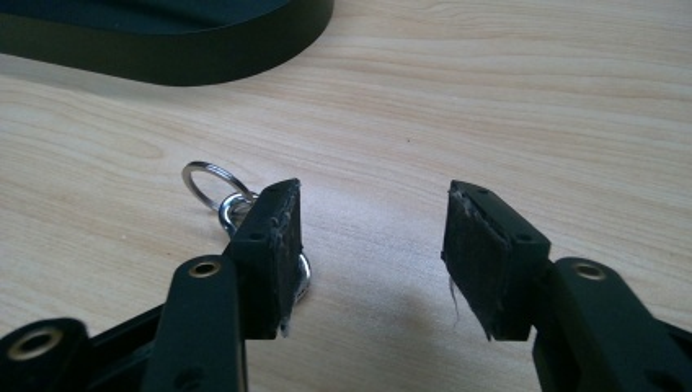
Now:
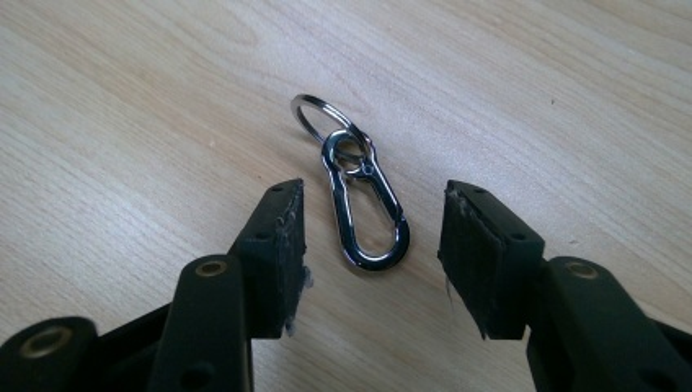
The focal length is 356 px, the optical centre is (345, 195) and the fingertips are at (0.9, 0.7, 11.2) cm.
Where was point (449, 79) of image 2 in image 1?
[322, 144]
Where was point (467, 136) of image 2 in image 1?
[343, 178]
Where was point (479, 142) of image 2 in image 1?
[356, 181]
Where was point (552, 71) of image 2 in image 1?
[401, 121]
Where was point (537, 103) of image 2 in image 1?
[397, 144]
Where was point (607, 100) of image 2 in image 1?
[449, 130]
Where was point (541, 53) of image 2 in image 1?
[388, 112]
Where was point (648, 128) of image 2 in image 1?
[489, 141]
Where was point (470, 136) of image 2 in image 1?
[346, 177]
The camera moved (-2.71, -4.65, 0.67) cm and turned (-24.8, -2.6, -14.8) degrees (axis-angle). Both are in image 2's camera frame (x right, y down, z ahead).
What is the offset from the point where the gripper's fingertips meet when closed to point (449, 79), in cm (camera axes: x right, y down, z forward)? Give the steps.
Match in image 1: (322, 144)
Lens distortion: small
Corrected for the turn = (322, 144) rotated by (24.8, 2.6, 14.8) degrees = (374, -37)
Parallax in y = -37 − 79 = -116 px
Pixels from centre = -37 − 195 = -232 px
Depth = (focal length × move down − pixels from centre × move ahead) / parallax = (356 × (-4.65) − (-232) × 0.67) / (-116) = (-1655.4 − (-155.44)) / (-116) = -1499.96 / (-116) = 12.9 cm
Right of the camera = (x − centre x) × depth / focal length = (449 − 345) × 12.9 / 356 = 3.8 cm
Down from the camera = (y − centre y) × depth / focal length = (79 − 195) × 12.9 / 356 = -4.2 cm
Offset = (right, down, depth) − fingertips = (3.8, -4.2, 12.9) − (0.9, 0.7, 11.2) = (2.9, -4.9, 1.7) cm
Would the fingertips close on that exact spot? no
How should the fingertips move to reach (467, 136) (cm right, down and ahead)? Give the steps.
Match in image 1: (343, 178)
Lens distortion: small
Corrected for the turn = (343, 178) rotated by (24.8, 2.6, 14.8) degrees = (387, 14)
Parallax in y = 14 − 136 = -122 px
Pixels from centre = 14 − 195 = -181 px
Depth = (focal length × move down − pixels from centre × move ahead) / parallax = (356 × (-4.65) − (-181) × 0.67) / (-122) = (-1655.4 − (-121.27)) / (-122) = -1534.13 / (-122) = 12.6 cm
Right of the camera = (x − centre x) × depth / focal length = (467 − 345) × 12.6 / 356 = 4.3 cm
Down from the camera = (y − centre y) × depth / focal length = (136 − 195) × 12.6 / 356 = -2.1 cm
Offset = (right, down, depth) − fingertips = (4.3, -2.1, 12.6) − (0.9, 0.7, 11.2) = (3.4, -2.8, 1.4) cm
Would the fingertips close on that exact spot? no
